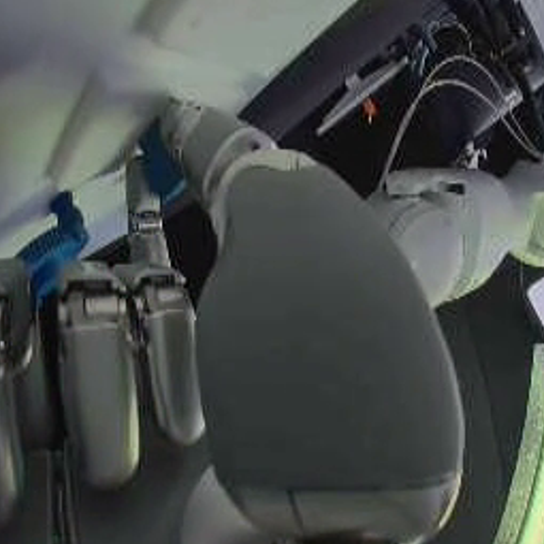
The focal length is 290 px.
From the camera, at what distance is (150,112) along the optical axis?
4.17 inches

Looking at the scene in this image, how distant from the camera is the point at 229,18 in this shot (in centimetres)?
8.6

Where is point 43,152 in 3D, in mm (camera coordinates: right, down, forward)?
(-82, -34, 79)

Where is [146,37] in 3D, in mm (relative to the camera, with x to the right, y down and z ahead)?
(-37, -58, 71)

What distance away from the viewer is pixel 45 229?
0.13m

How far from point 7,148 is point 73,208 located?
0.06 m

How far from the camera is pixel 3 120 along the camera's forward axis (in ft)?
0.17

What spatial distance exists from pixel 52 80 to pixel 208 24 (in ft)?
0.17

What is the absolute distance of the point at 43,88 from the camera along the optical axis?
0.06m

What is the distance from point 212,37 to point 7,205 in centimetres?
10.1

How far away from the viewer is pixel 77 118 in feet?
0.25

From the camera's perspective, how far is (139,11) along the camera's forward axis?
6.1cm

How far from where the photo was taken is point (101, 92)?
0.235 ft

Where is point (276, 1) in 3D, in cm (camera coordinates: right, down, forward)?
(0.6, -8.6, 9.7)

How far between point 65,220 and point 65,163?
0.04 meters

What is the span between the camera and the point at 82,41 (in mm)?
55
